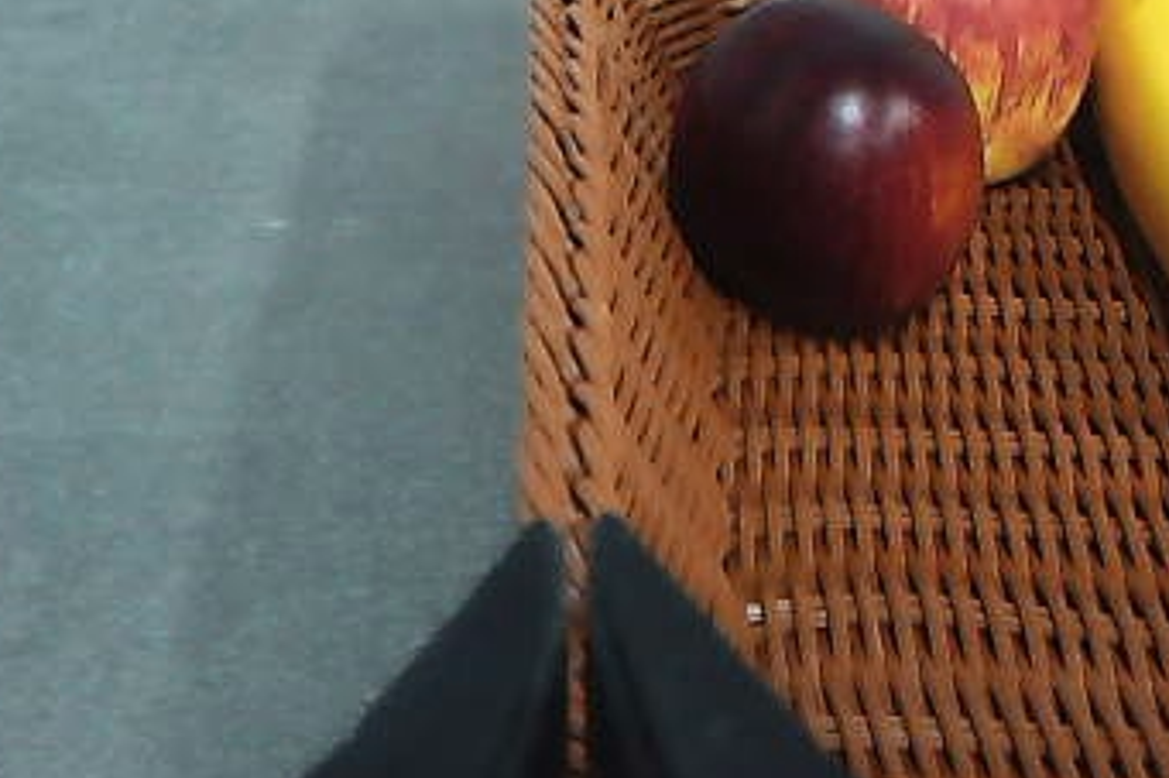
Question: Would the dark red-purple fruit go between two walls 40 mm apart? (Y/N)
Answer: N

